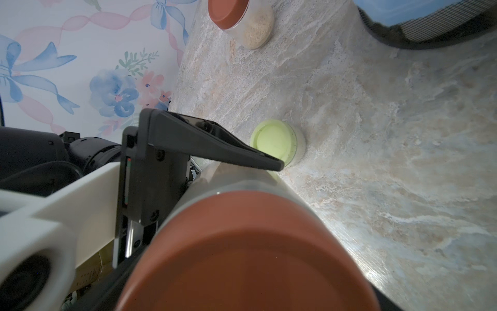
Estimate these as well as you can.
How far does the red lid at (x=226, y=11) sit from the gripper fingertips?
It measures 34.6 centimeters.

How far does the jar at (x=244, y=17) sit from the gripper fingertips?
It measures 35.5 centimeters.

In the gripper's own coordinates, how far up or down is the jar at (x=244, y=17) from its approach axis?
The up/down move of the end effector in its own frame that lines it up with the jar at (x=244, y=17) is 15.5 centimeters up.

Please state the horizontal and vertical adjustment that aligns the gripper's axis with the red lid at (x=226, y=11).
The gripper should go 2.1 centimeters left and 16.1 centimeters up.

